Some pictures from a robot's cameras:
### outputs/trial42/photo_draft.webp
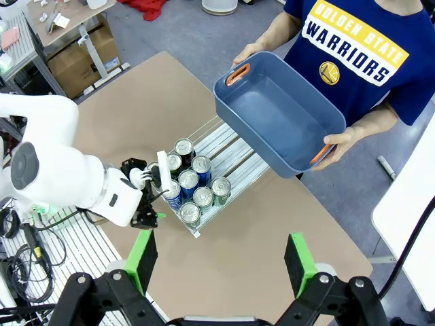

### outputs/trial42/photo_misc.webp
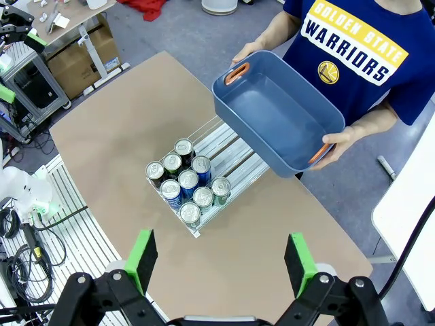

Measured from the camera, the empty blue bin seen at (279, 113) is 62 cm away.
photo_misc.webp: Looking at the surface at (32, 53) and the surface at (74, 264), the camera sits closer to the surface at (74, 264).
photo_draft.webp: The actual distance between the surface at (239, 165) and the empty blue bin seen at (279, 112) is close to 24 cm.
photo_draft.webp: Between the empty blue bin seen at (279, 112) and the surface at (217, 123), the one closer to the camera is the empty blue bin seen at (279, 112).
